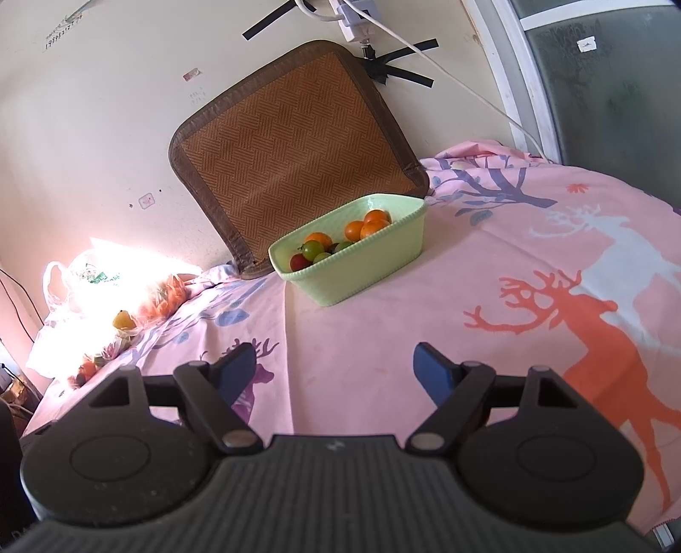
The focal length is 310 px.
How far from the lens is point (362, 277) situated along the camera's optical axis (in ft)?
1.02

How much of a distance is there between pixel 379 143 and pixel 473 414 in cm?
52.5

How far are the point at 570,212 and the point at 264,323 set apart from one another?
362 millimetres

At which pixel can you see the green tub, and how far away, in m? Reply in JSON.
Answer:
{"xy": [362, 277], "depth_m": 0.310}

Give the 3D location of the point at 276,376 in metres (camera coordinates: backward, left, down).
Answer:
(-0.256, 0.047, 0.089)

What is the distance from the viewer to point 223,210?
553 millimetres

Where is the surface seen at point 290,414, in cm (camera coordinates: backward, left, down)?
(-20.7, 3.0, 10.1)

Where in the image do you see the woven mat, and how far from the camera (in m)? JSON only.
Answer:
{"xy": [294, 158], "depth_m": 0.523}

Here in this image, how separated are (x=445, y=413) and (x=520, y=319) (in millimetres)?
169

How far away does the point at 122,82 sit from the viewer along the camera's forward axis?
430 mm

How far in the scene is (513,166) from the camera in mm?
450

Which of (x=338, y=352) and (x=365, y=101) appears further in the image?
(x=365, y=101)

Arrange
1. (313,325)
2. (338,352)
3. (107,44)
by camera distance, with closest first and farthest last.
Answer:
(338,352) < (313,325) < (107,44)

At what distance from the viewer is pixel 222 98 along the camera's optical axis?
1.548 feet

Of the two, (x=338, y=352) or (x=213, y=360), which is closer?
(x=338, y=352)

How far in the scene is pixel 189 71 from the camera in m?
0.45

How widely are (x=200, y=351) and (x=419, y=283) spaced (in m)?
0.25

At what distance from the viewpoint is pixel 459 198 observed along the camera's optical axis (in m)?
0.41

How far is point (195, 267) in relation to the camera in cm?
60.4
